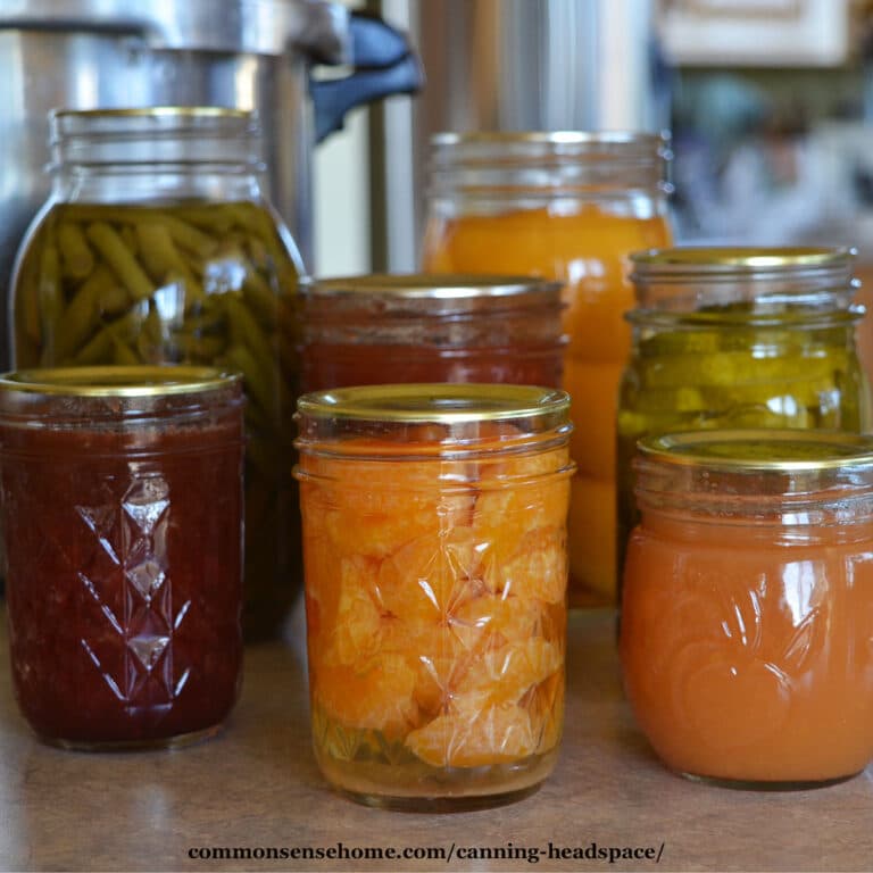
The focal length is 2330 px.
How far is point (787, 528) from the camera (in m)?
0.609
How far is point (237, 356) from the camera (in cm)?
72.4
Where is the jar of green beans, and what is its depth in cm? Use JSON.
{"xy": [174, 293], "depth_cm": 70.9}
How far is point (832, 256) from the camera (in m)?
0.686
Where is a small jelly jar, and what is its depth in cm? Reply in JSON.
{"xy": [437, 589], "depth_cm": 60.0}
